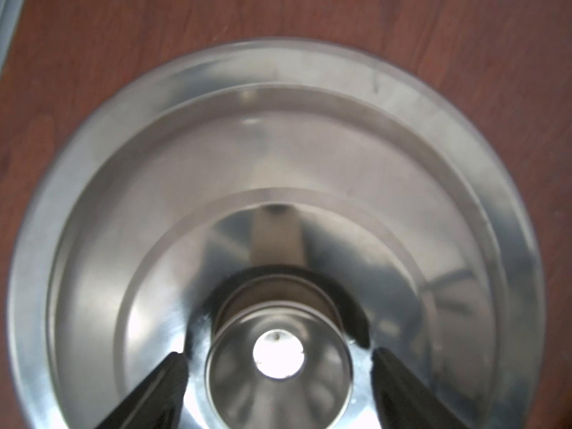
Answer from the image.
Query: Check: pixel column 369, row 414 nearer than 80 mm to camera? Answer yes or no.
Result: no
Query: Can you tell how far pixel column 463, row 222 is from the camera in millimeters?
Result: 108 mm
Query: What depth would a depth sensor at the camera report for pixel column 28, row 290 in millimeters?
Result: 101 mm
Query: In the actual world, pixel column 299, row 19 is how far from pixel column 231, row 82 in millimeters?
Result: 43 mm
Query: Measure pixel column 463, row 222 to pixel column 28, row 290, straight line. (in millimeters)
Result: 192 mm
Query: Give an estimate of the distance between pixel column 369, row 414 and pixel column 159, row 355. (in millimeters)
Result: 96 mm
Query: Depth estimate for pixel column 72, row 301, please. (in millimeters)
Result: 102 mm
